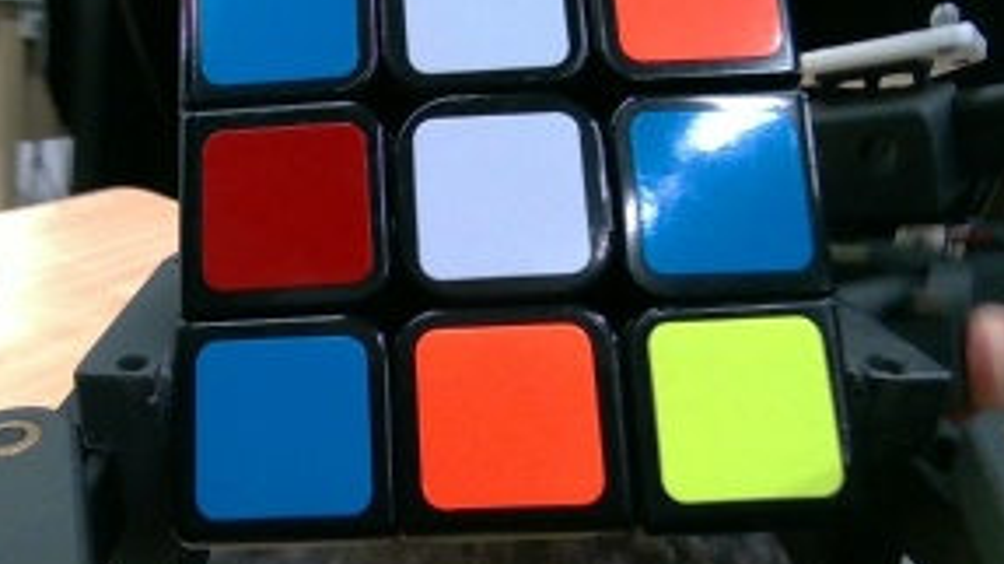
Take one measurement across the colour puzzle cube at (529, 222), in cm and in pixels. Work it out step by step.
Real size ≈ 6.6 cm
Endpoints: (183, 234), (819, 213)
Size in pixels = √((819 - 183)² + (234 - 213)²) = 636 px
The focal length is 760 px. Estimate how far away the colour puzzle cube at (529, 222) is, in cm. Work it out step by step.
Depth = focal length · real size / size in pixels = 760 · 6.6 / 636 = 7.9 cm
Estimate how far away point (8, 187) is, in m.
1.857
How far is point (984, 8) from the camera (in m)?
0.950
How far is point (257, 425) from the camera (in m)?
0.078
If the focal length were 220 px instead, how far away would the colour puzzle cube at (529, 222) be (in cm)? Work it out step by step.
Depth = focal length · real size / size in pixels = 220 · 6.6 / 636 = 2.3 cm
